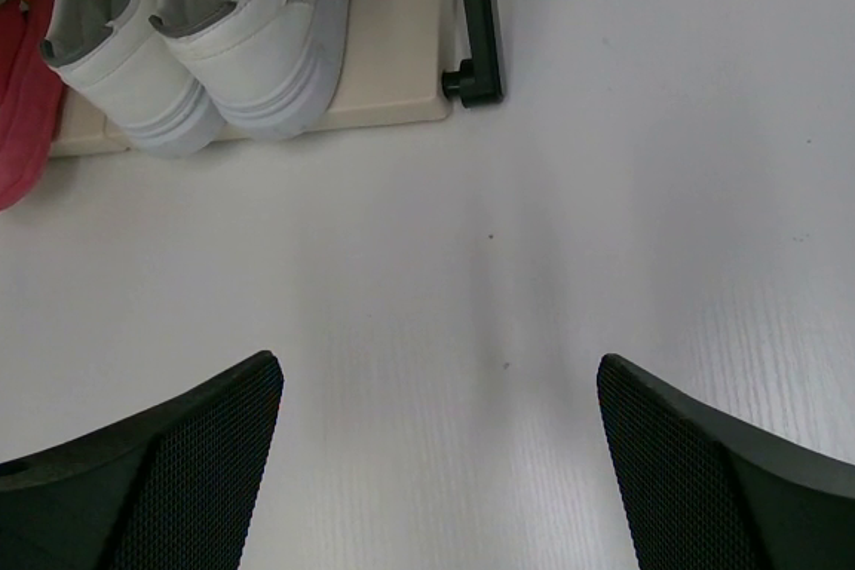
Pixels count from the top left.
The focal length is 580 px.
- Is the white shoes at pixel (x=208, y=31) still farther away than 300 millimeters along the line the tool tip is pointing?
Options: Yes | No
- No
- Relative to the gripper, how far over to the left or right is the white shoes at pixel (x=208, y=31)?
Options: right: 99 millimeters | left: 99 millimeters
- left: 99 millimeters
